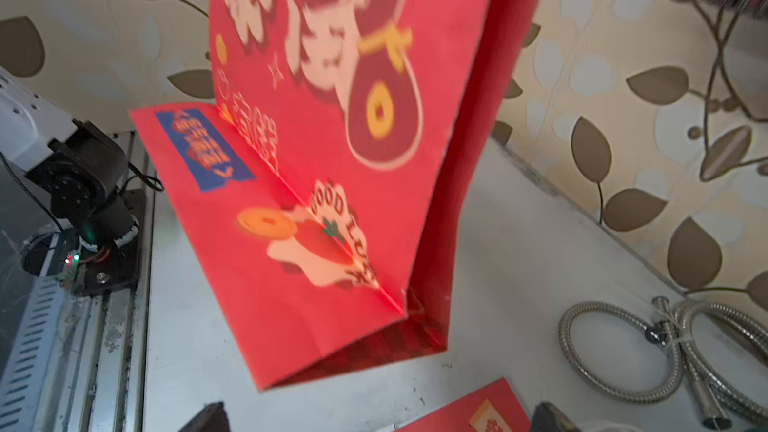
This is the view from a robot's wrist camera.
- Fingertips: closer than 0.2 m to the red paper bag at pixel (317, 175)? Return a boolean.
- True
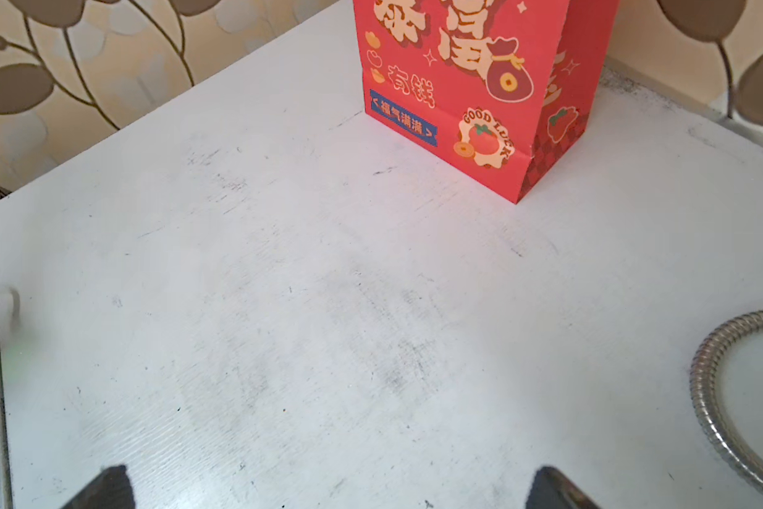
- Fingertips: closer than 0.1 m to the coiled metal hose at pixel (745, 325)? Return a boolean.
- False
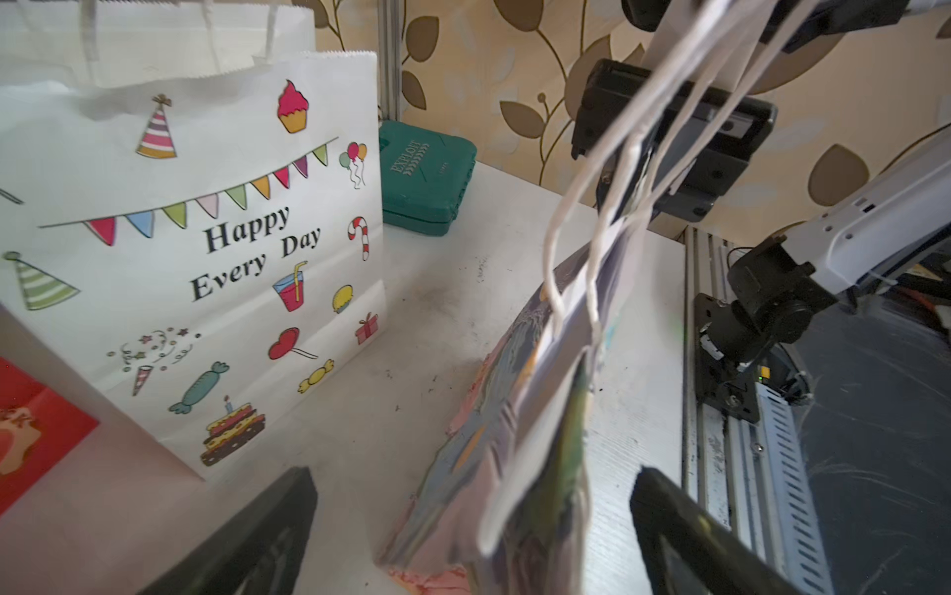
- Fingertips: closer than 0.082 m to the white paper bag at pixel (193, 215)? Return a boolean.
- False
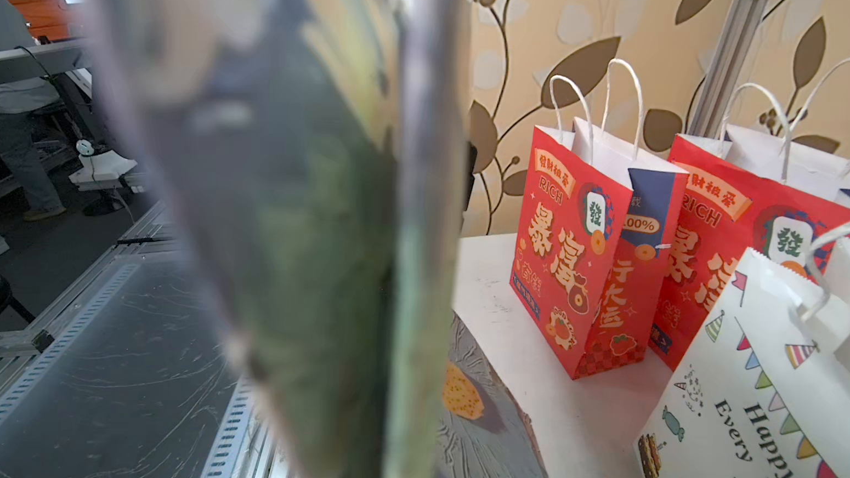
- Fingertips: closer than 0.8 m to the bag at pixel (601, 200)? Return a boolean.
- True
